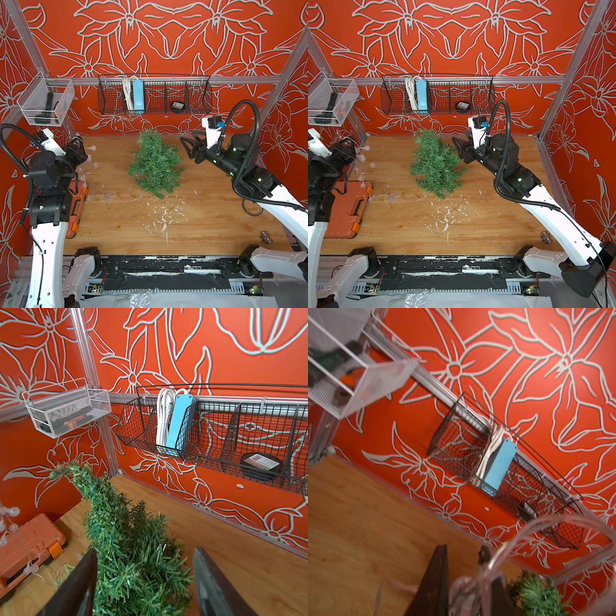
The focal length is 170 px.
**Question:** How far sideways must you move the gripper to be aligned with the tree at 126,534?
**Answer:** Left by 27 millimeters

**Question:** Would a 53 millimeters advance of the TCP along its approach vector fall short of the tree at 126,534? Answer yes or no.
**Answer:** Yes

